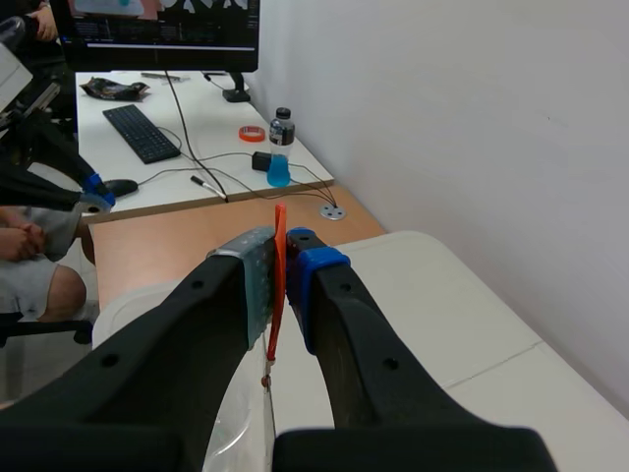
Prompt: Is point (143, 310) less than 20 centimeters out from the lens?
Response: no

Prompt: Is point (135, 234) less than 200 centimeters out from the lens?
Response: yes

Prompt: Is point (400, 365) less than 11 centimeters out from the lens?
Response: yes

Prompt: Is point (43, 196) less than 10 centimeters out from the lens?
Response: no

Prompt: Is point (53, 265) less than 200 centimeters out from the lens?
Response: yes

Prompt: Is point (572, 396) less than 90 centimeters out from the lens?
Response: yes

